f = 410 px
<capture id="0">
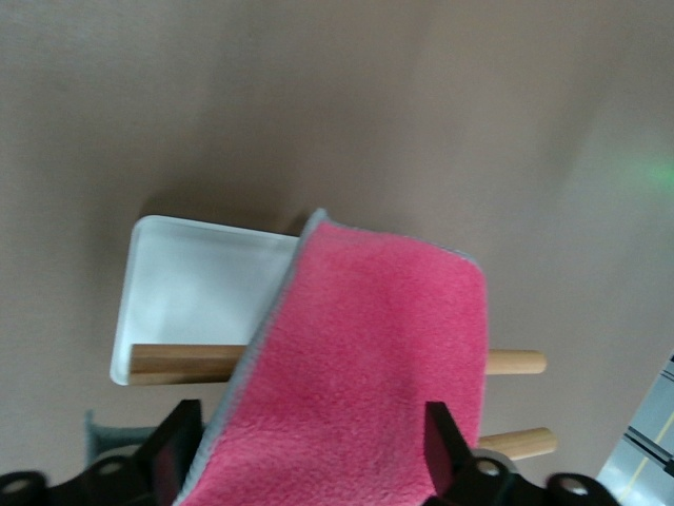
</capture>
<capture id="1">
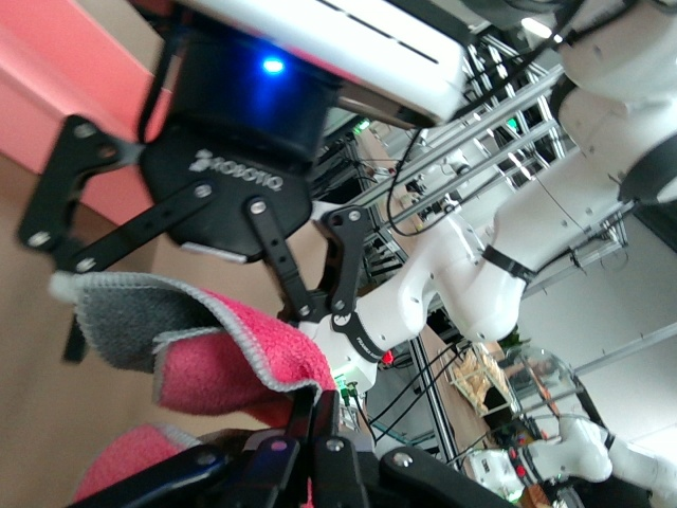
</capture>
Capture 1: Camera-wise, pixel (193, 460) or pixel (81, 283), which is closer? pixel (193, 460)
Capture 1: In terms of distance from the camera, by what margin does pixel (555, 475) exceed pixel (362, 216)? 102.5 centimetres
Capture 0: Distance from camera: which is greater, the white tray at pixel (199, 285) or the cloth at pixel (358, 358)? the white tray
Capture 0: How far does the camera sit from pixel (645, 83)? 36.6 centimetres
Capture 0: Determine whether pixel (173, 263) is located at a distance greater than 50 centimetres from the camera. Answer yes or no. no
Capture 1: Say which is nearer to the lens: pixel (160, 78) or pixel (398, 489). pixel (398, 489)
